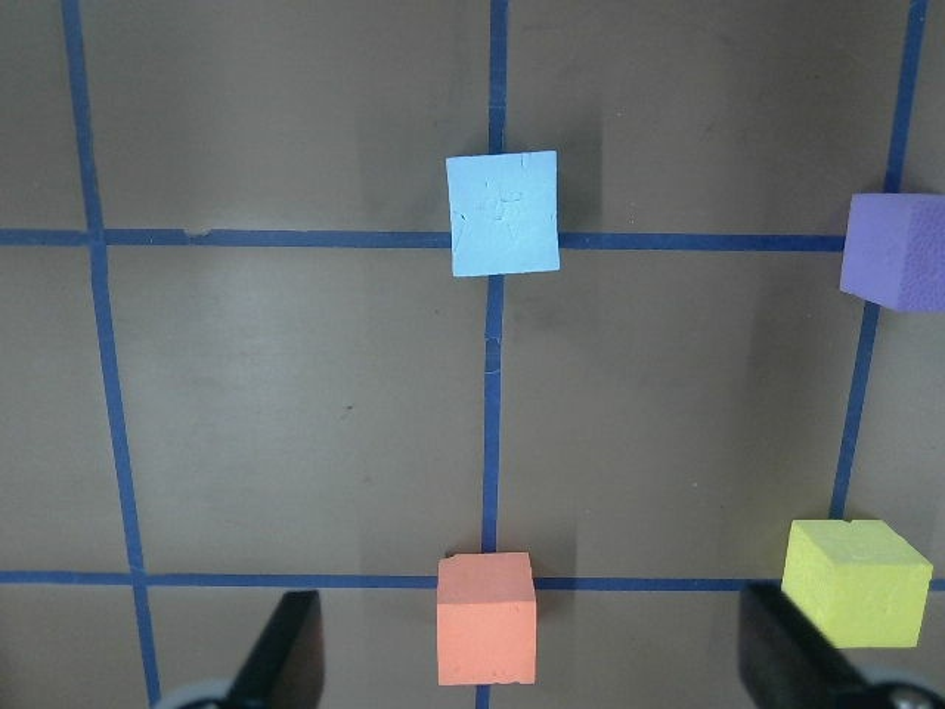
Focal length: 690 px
The gripper should point straight at the orange cube. How far must it move in each in-plane direction? A rough figure will do. The planar move that aligns the end effector with the orange cube is 1 centimetre to the left and 13 centimetres down.
In the direction the gripper is pointing, how far off is the orange cube? A rough figure will do. The along-axis distance from the fingertips to the orange cube works out to 24 centimetres.
